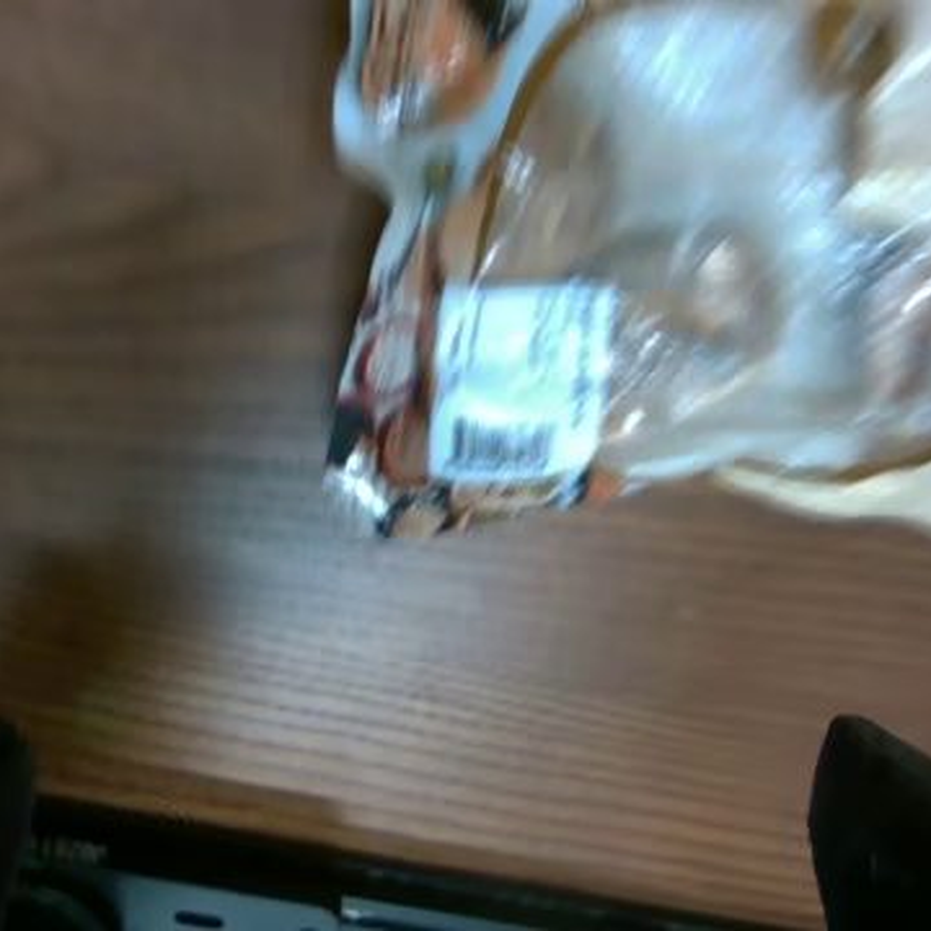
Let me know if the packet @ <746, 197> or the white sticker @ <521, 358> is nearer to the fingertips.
The fingertips lie closer to one of the packet @ <746, 197> and the white sticker @ <521, 358>: the white sticker.
